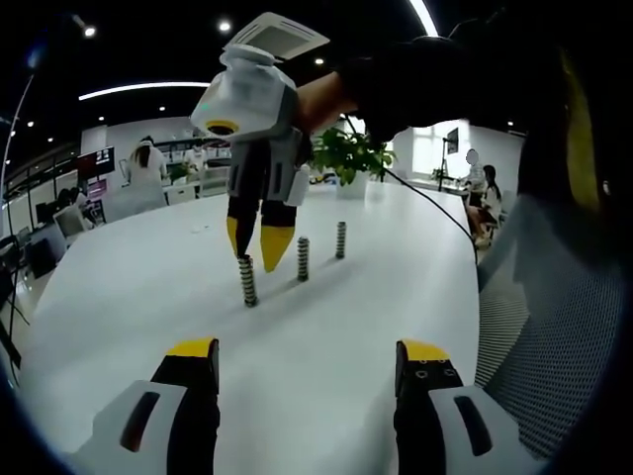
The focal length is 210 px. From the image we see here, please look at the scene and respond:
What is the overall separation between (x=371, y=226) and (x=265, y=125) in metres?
0.422

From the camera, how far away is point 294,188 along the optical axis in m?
0.172

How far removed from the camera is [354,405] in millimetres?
114

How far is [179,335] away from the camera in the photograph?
0.164 metres

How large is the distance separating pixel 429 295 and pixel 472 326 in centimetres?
7.4

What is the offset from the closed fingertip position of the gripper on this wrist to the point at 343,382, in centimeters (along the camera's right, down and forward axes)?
(2.0, 4.5, 1.8)

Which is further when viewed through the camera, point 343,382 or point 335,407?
point 343,382

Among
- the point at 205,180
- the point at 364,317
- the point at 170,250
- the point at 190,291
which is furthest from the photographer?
the point at 205,180

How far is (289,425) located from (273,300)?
5.84 inches

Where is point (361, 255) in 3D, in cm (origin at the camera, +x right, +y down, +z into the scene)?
(8.3, 1.8, 35.0)

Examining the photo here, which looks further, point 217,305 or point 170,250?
point 170,250

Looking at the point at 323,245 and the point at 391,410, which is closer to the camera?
the point at 391,410

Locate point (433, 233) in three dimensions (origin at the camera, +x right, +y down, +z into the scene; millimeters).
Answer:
(310, -32, 473)

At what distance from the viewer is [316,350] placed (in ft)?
0.542

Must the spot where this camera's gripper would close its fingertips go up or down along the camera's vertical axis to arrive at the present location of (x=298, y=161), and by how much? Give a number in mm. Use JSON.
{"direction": "up", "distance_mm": 128}

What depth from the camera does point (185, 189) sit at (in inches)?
98.03

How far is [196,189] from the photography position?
2.688 m

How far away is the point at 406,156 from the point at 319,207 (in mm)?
4978

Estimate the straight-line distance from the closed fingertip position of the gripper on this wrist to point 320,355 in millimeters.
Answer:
57

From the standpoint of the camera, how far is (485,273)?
0.289 m

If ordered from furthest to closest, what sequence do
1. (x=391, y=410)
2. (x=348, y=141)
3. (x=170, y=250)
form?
(x=348, y=141) > (x=170, y=250) > (x=391, y=410)

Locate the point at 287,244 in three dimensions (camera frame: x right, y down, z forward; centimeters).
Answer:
(-2.3, 0.0, 19.3)

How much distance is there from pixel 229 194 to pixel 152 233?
18.02 inches

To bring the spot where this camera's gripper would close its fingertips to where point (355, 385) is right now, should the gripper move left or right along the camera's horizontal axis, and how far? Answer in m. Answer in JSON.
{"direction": "right", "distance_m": 0.029}

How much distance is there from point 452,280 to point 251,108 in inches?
12.91

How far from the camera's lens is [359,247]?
0.382m

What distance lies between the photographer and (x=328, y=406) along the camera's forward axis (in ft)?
0.374
